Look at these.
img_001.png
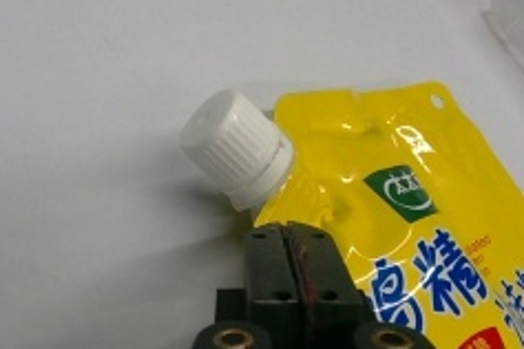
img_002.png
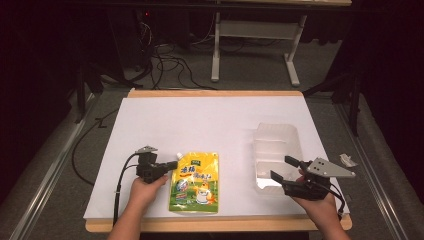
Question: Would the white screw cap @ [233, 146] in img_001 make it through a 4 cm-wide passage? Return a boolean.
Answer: true

